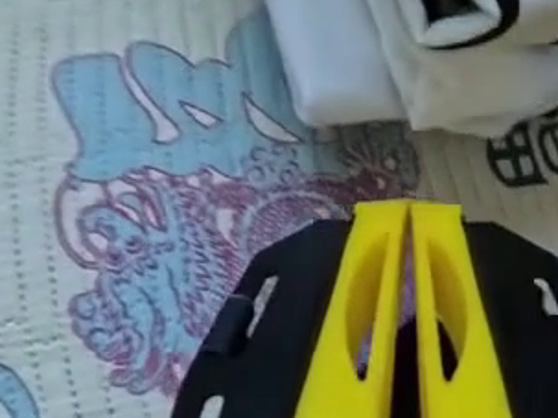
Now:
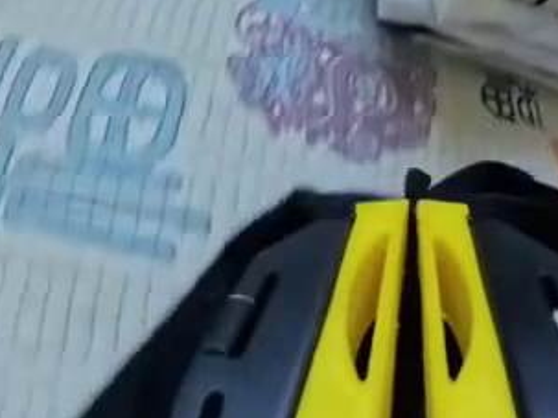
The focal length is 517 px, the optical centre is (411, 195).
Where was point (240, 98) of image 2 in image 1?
[117, 373]
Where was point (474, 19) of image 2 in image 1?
[479, 108]
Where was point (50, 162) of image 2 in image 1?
out of view
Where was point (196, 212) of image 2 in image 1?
out of view
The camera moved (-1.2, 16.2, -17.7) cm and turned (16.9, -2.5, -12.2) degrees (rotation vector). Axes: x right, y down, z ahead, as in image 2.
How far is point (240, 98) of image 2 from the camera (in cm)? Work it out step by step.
Same point in image 1: (117, 373)
Lens distortion: too large to triangulate
Depth ≈ 33.8 cm
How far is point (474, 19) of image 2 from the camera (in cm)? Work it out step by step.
Same point in image 1: (479, 108)
Lens distortion: too large to triangulate
Depth ≈ 37.1 cm
